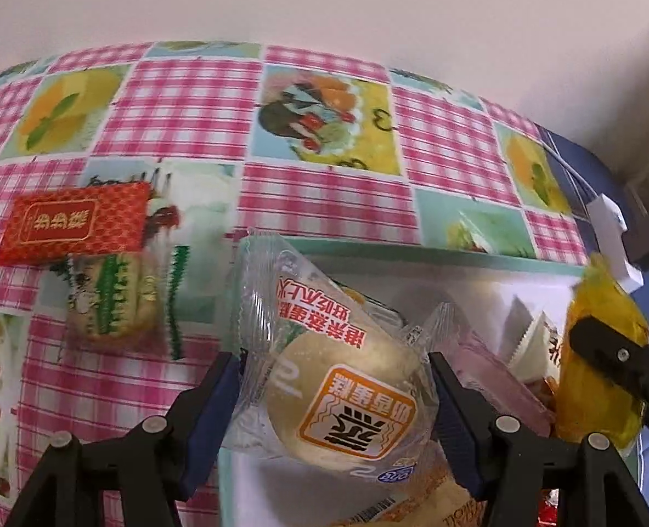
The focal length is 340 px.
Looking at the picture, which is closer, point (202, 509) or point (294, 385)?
point (294, 385)

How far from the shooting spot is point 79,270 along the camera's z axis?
0.478ft

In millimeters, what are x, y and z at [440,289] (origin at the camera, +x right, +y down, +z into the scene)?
(74, 16, 205)

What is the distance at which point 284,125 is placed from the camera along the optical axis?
247 mm

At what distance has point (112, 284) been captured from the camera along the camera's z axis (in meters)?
0.146

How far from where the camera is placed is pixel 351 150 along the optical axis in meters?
0.251

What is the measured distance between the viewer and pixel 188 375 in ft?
0.507

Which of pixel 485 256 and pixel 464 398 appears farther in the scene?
pixel 485 256

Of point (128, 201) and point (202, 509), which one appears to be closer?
point (202, 509)

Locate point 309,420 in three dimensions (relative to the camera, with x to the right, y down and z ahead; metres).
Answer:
(-0.004, 0.044, 0.088)

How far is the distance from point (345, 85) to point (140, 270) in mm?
239

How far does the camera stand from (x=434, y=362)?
0.099 meters

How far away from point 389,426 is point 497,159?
0.307m

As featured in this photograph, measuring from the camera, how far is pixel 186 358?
0.519ft

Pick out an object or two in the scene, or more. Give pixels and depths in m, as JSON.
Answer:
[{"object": "checked pink-and-picture tablecloth", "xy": [197, 104], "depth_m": 0.239}]

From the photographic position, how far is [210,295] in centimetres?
17.7

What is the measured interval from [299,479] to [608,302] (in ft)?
0.558

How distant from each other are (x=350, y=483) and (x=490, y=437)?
0.344 feet
